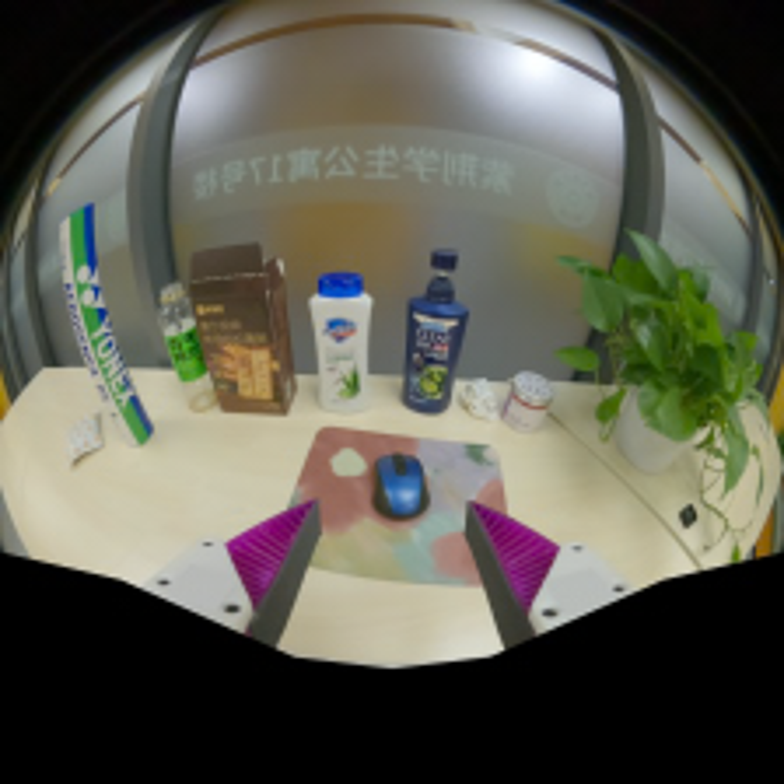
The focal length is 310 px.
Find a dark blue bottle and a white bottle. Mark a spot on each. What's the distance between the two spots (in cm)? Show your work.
Dark blue bottle: at (435, 334), depth ≈ 38.4 cm
White bottle: at (341, 337), depth ≈ 38.2 cm
Difference across the image ≈ 12.0 cm
Depth difference = 38.4 - 38.2 = 0.2 cm
Distance = √(difference across the image² + depth difference²) = √(12.0² + 0.2²) = 12.0 cm
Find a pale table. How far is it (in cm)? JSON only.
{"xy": [141, 491], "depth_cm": 29.9}
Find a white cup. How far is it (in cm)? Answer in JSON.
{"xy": [526, 400], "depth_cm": 41.4}
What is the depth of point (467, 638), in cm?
21.3
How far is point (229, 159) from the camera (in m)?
0.37
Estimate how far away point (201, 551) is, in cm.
8.4
